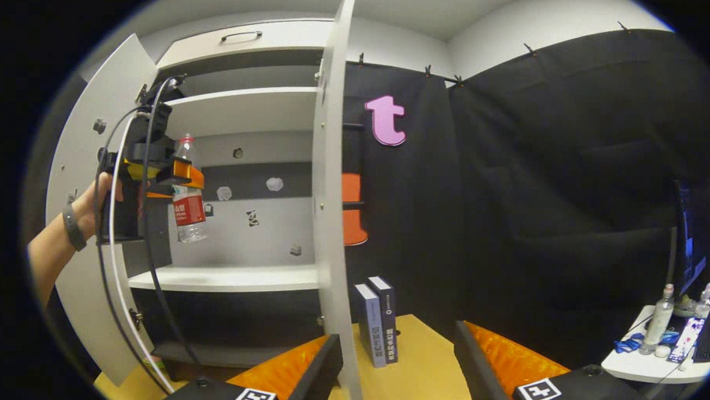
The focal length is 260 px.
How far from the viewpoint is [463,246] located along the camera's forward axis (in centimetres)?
107.8

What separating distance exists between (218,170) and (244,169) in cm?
8.5

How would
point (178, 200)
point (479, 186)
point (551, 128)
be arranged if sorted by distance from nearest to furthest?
point (178, 200) < point (551, 128) < point (479, 186)

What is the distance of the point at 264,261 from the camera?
68.4 centimetres

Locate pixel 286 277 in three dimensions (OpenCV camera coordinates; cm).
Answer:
(-15.6, 18.8, 51.1)

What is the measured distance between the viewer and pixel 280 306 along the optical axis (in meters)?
0.755

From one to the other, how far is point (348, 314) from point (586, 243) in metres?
0.897

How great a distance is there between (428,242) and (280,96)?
0.862m

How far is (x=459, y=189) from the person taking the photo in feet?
3.635

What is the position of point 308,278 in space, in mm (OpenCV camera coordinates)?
(-104, 187, 500)

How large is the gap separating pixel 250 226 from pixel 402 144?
72.1 centimetres

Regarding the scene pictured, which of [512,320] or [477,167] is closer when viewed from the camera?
[512,320]

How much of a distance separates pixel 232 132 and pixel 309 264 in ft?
1.650

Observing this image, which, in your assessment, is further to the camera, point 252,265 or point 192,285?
point 252,265

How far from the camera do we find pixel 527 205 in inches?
32.71

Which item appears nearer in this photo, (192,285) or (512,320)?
(192,285)

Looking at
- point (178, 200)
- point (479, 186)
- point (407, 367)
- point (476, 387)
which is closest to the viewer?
point (476, 387)

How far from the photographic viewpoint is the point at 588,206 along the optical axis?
0.587 metres

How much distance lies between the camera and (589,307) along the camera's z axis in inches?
20.14

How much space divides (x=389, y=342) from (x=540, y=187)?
2.800 feet

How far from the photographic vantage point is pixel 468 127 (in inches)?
43.81

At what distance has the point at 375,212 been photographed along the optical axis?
987mm

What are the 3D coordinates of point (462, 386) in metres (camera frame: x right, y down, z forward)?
(0.258, 0.537, 0.419)
